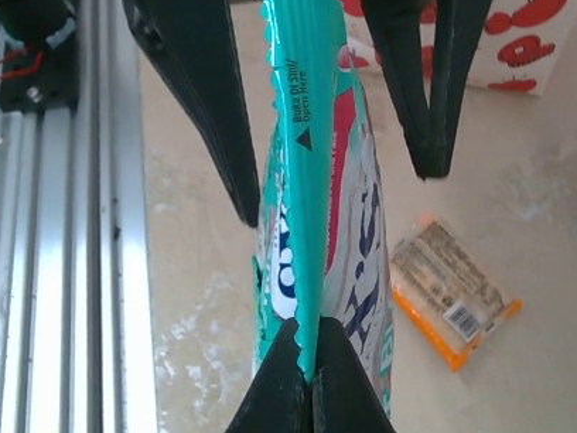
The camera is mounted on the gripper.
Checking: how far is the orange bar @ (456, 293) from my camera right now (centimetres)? 39.9 cm
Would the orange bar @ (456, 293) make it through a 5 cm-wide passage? no
